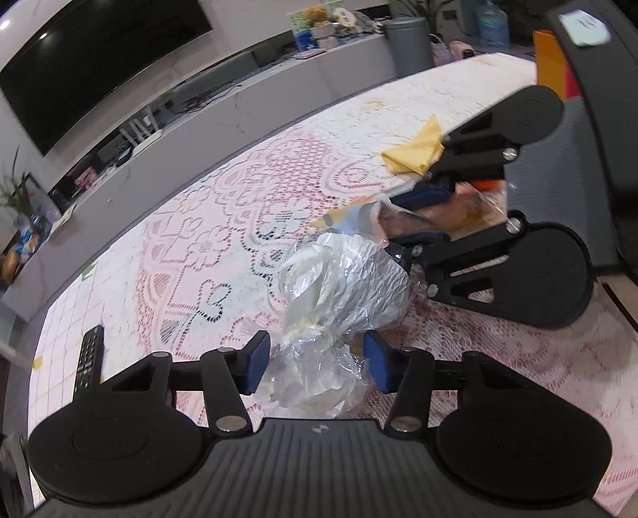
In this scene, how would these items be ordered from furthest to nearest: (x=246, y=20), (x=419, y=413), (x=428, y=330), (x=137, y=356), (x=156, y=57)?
(x=246, y=20) → (x=156, y=57) → (x=137, y=356) → (x=428, y=330) → (x=419, y=413)

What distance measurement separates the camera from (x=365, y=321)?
13.0 centimetres

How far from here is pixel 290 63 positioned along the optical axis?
1.324 m

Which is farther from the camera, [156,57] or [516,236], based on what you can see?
[156,57]

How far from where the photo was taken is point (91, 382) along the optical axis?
22.2 centimetres

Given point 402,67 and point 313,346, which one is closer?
point 313,346

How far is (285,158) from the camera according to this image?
360 mm

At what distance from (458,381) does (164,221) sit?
15.80 inches

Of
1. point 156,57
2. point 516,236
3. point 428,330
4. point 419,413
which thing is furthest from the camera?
point 156,57

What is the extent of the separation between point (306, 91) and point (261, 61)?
15.00 inches

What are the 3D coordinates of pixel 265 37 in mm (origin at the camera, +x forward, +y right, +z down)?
(1293, -313, -1292)

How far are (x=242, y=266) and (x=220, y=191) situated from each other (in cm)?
15.7

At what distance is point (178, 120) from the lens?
1.298 m

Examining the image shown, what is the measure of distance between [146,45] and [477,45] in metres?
2.381

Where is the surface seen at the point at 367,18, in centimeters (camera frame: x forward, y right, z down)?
(135.6, 28.9, -153.8)

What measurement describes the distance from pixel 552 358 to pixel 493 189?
0.476 feet

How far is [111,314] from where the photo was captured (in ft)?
0.942

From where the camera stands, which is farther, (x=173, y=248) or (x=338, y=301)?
(x=173, y=248)

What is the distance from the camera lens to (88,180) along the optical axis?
1.327 meters

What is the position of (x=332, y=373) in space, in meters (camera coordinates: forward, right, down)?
(0.119, 0.005, 0.045)

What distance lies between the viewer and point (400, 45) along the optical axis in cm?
123.8

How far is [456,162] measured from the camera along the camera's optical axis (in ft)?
0.457

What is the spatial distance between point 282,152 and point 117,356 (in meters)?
0.319
